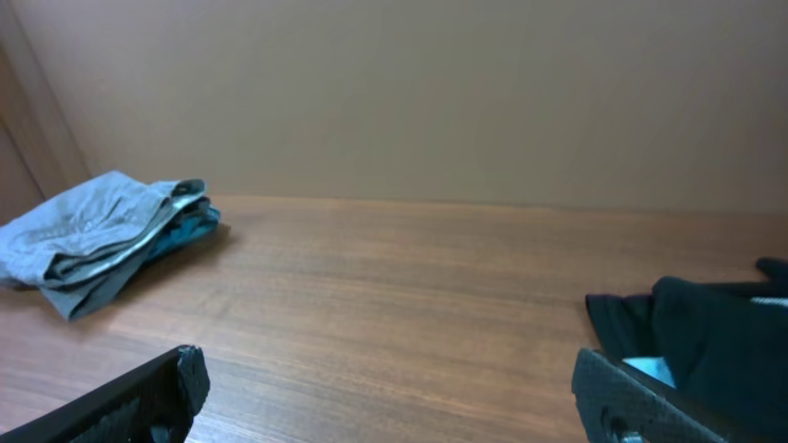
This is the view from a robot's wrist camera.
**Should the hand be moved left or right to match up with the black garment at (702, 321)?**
right

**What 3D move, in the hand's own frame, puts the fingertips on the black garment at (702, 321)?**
26.6 cm right / 14.9 cm down / 20.3 cm forward

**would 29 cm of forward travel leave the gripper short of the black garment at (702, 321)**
No

